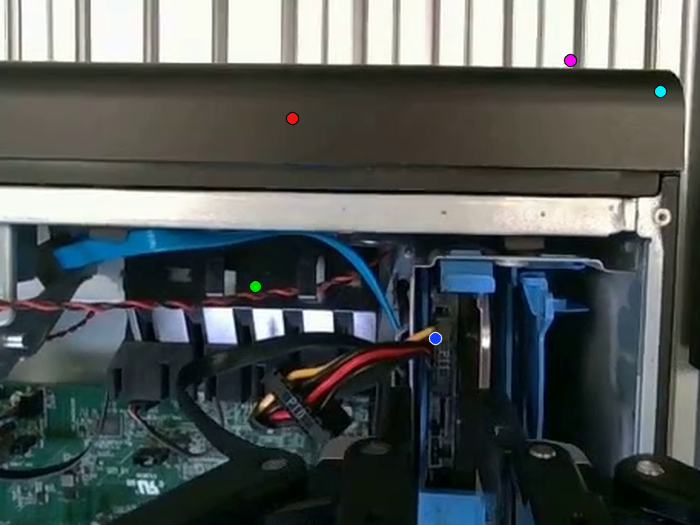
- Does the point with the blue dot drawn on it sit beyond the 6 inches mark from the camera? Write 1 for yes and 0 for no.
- 1
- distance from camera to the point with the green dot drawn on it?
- 9.6 inches
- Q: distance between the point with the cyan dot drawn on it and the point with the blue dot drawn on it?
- 3.9 inches
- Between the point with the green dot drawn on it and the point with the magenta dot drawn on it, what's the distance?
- 8.9 inches
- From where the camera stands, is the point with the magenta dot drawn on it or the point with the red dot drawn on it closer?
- the point with the red dot drawn on it
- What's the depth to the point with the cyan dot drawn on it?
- 6.4 inches
